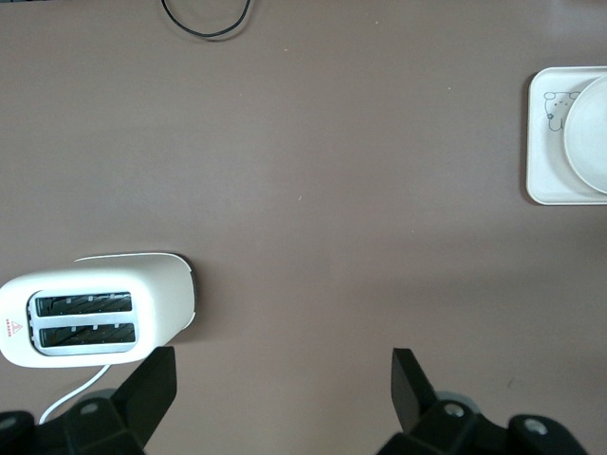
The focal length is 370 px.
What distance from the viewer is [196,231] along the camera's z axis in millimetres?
618

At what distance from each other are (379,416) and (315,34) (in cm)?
65.2

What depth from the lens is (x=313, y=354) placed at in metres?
0.627

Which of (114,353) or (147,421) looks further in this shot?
(114,353)

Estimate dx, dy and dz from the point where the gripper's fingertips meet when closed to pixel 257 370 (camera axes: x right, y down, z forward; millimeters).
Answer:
(-74, 176, 467)

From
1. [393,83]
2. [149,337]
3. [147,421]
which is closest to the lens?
[147,421]

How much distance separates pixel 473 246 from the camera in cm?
61.2

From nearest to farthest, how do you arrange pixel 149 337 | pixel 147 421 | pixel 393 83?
pixel 147 421 < pixel 149 337 < pixel 393 83

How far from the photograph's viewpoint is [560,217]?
23.88 inches

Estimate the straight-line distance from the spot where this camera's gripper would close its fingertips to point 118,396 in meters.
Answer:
0.070

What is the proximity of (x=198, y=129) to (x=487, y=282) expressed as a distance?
0.546 m

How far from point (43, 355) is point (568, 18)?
929 mm

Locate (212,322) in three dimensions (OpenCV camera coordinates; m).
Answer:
(-0.160, 0.156, 0.627)

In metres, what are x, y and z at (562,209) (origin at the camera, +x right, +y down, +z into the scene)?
(0.426, -0.036, 0.606)

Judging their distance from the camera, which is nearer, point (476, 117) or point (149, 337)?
point (149, 337)

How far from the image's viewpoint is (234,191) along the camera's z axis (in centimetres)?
61.3

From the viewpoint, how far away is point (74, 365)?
48.7cm

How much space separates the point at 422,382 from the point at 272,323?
525 mm

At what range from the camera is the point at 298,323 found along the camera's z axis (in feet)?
2.049

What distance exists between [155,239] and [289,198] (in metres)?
0.239

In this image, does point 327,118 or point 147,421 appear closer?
point 147,421

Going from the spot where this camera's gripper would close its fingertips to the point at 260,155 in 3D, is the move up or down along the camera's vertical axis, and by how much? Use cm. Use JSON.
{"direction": "up", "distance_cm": 18.8}

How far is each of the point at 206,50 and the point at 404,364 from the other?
615 mm

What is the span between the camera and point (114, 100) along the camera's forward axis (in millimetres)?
608

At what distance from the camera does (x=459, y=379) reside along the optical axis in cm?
62.5

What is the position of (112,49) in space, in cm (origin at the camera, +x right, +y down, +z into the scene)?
(-32.1, -30.1, 60.3)

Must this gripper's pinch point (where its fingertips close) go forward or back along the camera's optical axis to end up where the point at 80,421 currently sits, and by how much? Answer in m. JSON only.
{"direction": "back", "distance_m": 0.063}
